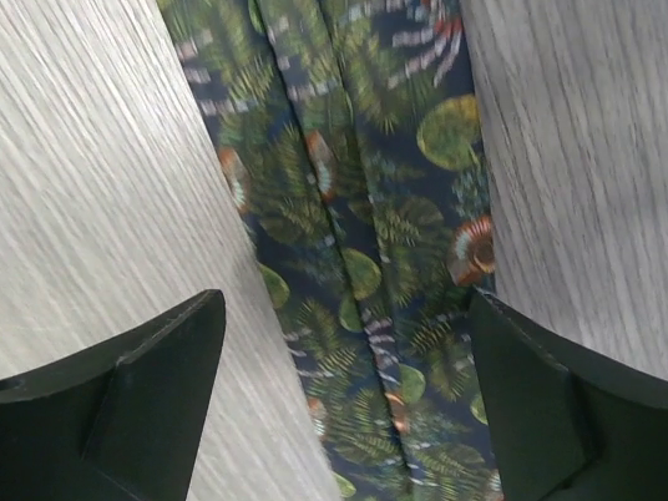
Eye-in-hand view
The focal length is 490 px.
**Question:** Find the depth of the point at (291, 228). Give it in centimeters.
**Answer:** approx. 14.4 centimeters

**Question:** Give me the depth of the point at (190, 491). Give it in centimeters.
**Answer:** approx. 8.9 centimeters

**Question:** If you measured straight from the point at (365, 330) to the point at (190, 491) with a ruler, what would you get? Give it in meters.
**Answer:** approx. 0.079 meters

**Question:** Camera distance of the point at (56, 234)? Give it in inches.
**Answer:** approx. 6.6 inches

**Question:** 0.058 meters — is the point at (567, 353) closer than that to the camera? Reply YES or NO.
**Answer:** NO

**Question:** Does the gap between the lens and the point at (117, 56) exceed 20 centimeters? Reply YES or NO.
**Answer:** NO

